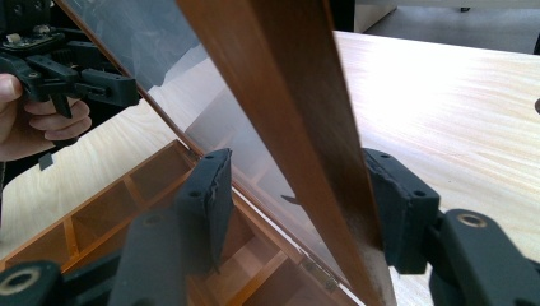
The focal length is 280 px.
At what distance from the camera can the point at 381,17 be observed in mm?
1875

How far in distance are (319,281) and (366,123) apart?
0.685 ft

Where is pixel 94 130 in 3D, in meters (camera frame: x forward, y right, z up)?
(0.505, -0.320, 0.040)

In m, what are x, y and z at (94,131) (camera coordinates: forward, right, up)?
(0.502, -0.318, 0.038)

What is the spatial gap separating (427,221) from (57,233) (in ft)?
1.031

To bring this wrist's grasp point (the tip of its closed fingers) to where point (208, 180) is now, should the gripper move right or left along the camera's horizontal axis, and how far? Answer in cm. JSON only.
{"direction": "left", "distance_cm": 2.7}

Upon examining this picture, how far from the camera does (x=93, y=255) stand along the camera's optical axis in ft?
0.746

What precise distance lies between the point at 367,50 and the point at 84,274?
0.457 m

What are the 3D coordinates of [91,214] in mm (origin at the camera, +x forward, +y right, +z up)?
(275, -178, -62)

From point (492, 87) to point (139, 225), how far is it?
0.373 m

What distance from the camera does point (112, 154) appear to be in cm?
42.6

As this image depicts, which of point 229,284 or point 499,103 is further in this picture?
point 499,103

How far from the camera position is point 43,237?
25.9 centimetres

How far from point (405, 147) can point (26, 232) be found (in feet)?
1.528

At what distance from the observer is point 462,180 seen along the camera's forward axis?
23.5 centimetres

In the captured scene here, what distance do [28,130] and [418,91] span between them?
0.427m

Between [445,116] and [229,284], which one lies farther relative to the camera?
[445,116]

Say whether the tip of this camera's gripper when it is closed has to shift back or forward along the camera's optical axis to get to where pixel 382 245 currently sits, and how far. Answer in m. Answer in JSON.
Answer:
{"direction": "back", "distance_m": 0.029}

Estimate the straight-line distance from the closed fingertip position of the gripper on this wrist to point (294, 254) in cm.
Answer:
8.5

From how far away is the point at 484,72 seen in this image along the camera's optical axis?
32.3 cm

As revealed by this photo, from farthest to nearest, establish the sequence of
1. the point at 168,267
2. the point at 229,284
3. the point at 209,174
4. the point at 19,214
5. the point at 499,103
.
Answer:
the point at 19,214
the point at 499,103
the point at 229,284
the point at 209,174
the point at 168,267

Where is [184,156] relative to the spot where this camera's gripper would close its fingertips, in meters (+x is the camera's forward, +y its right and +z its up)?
(0.179, -0.099, 0.003)

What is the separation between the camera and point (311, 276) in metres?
0.164

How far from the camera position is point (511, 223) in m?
0.201

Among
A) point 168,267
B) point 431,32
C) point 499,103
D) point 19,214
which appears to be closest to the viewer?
point 168,267

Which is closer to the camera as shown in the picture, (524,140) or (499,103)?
(524,140)

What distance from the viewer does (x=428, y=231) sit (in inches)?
2.80
